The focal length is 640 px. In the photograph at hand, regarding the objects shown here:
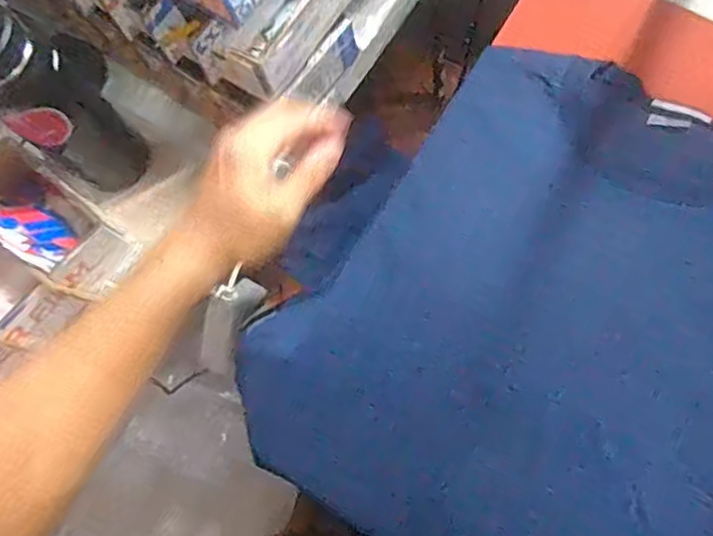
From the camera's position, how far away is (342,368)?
55.2 centimetres

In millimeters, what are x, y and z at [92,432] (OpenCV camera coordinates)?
(-154, 94, 406)

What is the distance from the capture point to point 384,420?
54.7 centimetres

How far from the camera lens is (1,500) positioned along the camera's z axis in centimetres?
37.5

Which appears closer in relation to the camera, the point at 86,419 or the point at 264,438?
the point at 86,419

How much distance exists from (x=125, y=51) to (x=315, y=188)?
0.46 m

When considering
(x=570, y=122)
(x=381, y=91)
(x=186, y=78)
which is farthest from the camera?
(x=381, y=91)

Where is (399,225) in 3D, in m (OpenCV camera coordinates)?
(0.038, -0.037, 0.543)

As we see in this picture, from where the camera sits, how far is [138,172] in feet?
2.46

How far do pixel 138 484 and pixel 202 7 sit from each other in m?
0.57

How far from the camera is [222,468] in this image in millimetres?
863

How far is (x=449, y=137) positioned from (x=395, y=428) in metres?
0.25

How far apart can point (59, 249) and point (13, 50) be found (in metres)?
0.23

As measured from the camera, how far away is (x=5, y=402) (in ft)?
1.25

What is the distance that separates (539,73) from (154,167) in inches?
17.79

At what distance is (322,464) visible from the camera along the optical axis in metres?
0.55

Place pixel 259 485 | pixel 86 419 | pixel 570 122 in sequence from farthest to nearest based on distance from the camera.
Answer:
pixel 259 485
pixel 570 122
pixel 86 419

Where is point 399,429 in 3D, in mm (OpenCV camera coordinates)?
(37, 131, 546)

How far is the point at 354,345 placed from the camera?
0.55 m

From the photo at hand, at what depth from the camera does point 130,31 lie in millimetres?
688

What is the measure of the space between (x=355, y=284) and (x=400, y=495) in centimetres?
17.3

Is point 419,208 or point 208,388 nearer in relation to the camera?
point 419,208

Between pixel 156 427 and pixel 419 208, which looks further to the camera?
pixel 156 427
